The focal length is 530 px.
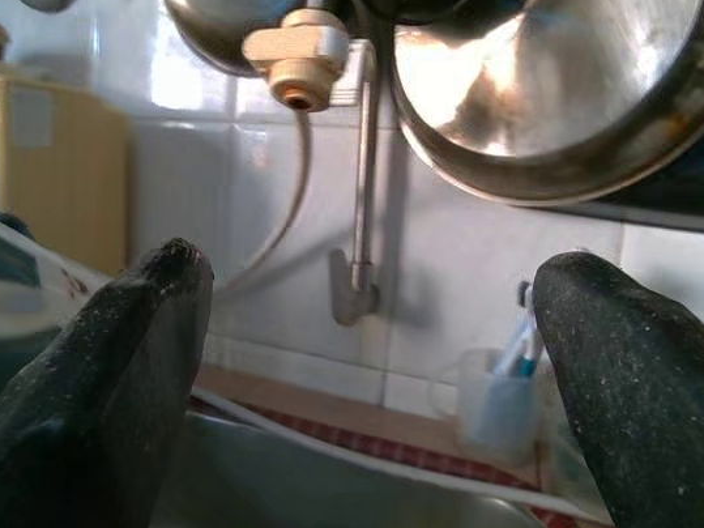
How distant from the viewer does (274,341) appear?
0.572 metres

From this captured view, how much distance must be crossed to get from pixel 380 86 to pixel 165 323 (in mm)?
437

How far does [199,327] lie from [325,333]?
0.462m

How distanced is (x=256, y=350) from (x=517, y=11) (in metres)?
0.412

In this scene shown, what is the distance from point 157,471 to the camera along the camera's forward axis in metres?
0.074

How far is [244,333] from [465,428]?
0.256 m

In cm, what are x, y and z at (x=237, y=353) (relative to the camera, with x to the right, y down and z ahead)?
(-12.9, 9.9, 58.8)

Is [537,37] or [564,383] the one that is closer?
[564,383]

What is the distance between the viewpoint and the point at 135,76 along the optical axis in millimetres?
584

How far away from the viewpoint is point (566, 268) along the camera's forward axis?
0.312 feet

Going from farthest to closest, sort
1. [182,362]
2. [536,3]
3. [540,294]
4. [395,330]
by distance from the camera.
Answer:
[395,330], [536,3], [540,294], [182,362]

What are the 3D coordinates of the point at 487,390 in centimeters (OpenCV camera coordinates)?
(11.1, 10.3, 44.1)

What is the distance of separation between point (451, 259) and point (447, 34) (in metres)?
0.199

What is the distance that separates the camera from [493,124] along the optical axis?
15.86 inches

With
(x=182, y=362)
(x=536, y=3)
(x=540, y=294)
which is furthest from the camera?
(x=536, y=3)

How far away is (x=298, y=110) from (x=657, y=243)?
0.323 meters

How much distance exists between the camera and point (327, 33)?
0.984ft

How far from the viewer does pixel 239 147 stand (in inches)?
21.86

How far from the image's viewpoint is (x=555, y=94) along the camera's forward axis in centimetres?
37.4

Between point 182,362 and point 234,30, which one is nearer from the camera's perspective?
point 182,362

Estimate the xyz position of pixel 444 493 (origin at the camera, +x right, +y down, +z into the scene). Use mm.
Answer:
(74, 183, 431)

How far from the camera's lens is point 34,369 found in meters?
0.061

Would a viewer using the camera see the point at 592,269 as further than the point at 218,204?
No
